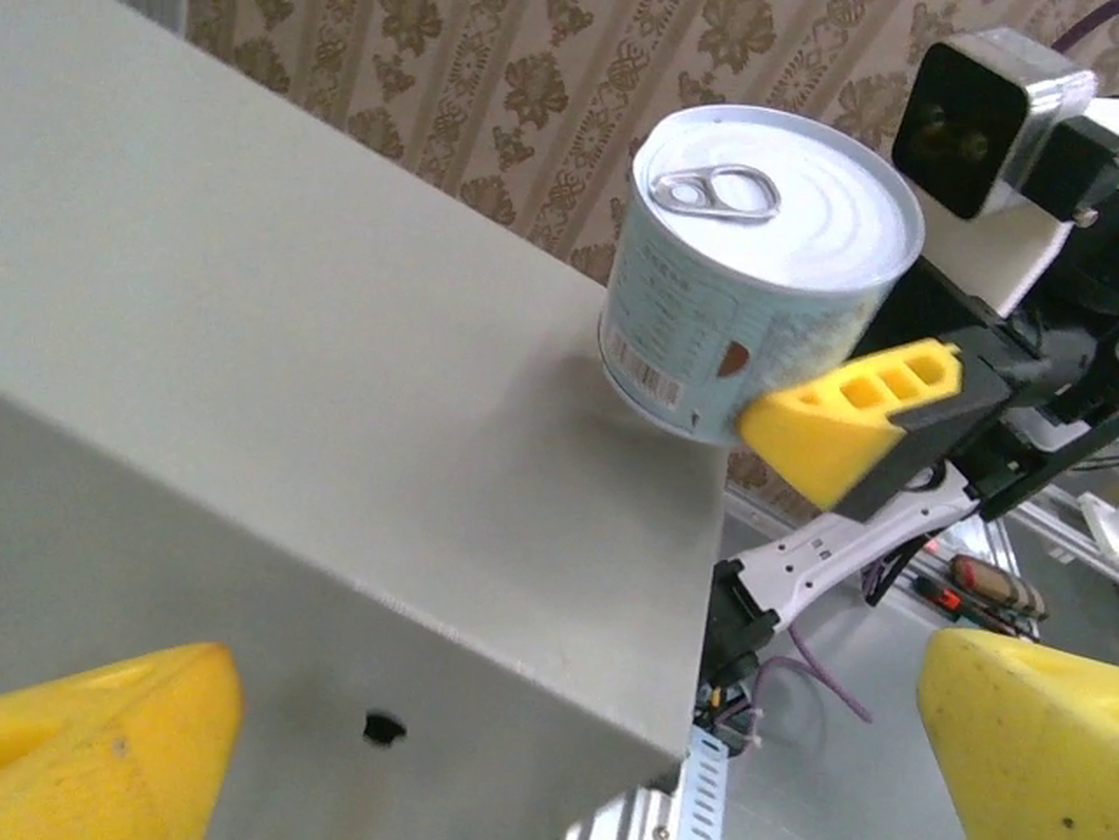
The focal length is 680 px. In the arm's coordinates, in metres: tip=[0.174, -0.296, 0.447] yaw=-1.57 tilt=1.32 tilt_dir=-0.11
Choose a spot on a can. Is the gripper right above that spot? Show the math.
Can: pixel (761, 263)
Where the gripper would land: below the picture
Offset right in the picture: about 0.037 m
Offset up in the picture: about 0.097 m
Picture right, in the arm's axes = (cos(yaw), sin(yaw)) = (cos(-1.57), sin(-1.57)) = (0.001, -1.000)
Picture up, in the arm's axes = (-sin(yaw), cos(yaw)) = (1.000, 0.001)
Move = offset right * picture right + offset up * picture up = 0.037 * (0.001, -1.000) + 0.097 * (1.000, 0.001) = (0.097, -0.037) m
Goal = tip + move = (0.174, -0.296) + (0.097, -0.037) = (0.271, -0.333) m
Distance to move = sqrt(0.097^2 + (-0.037)^2) = 0.104 m
Lined up (within 0.02 m)? 0.104 >= 0.02, so no
